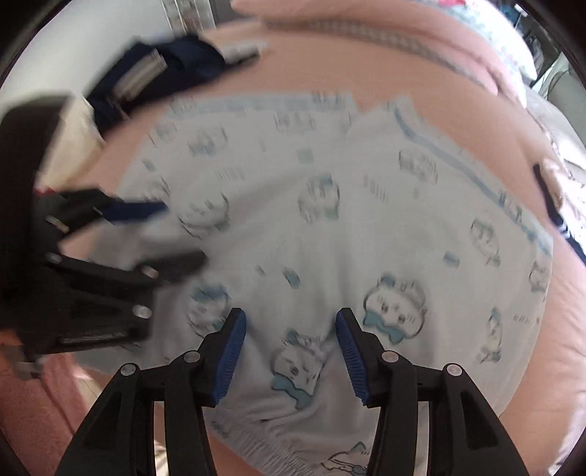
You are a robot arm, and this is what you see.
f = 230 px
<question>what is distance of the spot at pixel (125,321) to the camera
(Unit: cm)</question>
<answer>8.5</answer>
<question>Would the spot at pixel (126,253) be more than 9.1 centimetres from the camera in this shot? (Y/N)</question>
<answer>Y.</answer>
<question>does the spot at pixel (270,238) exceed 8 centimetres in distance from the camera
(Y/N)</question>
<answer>Y.</answer>
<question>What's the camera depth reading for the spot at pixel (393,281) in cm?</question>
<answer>11.7</answer>
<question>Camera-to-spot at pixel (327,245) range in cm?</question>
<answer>12.7</answer>
